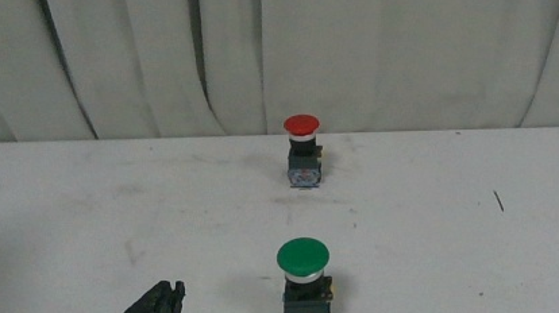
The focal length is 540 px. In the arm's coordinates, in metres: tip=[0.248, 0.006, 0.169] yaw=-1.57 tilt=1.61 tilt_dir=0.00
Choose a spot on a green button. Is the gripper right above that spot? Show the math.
Green button: at (303, 257)
Going straight down, the gripper lands: below the picture
Error right in the picture ≈ -0.035 m
Error up in the picture ≈ 0.235 m
Picture right, in the arm's axes = (cos(yaw), sin(yaw)) = (cos(-1.57), sin(-1.57)) = (0.001, -1.000)
Picture up, in the arm's axes = (-sin(yaw), cos(yaw)) = (1.000, 0.001)
Move = error right × picture right + error up × picture up = -0.035 × (0.001, -1.000) + 0.235 × (1.000, 0.001) = (0.235, 0.035) m
New position = tip + move = (0.248, 0.006) + (0.235, 0.035) = (0.483, 0.041) m
Length of the move = √(0.235² + 0.035²) = 0.238 m
Lined up (within 0.02 m)? 0.238 ≥ 0.02, so no
